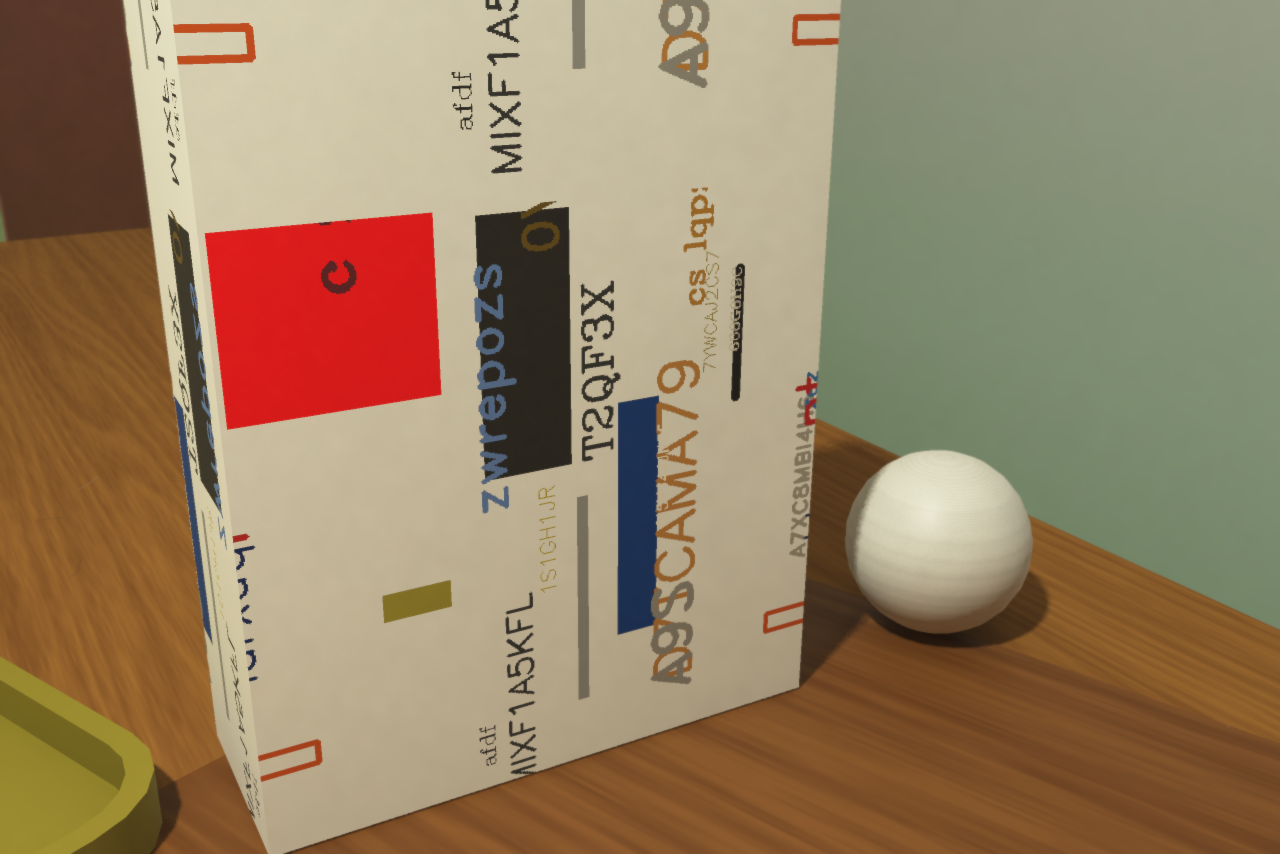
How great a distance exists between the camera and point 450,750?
0.309 m

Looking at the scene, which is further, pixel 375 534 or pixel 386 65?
pixel 375 534

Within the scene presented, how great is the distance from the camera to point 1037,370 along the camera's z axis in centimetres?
76.6

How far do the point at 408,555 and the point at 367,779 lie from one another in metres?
0.058

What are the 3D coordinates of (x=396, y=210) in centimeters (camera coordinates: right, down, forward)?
(-5.0, -4.5, 25.9)

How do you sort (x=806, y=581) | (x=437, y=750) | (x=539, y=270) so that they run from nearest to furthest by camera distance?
(x=539, y=270), (x=437, y=750), (x=806, y=581)

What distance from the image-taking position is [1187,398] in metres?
0.681

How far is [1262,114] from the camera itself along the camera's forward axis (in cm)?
61.7

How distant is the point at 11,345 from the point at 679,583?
19.63 inches

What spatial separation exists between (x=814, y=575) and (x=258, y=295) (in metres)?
0.239

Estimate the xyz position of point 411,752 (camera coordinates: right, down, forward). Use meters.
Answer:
(-0.055, 0.079, 0.303)

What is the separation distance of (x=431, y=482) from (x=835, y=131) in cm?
66.2

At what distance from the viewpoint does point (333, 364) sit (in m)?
0.263

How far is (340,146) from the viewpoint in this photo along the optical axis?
0.819 feet

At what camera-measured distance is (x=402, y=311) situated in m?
0.267

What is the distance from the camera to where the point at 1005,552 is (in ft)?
1.205

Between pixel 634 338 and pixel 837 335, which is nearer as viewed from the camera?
pixel 634 338
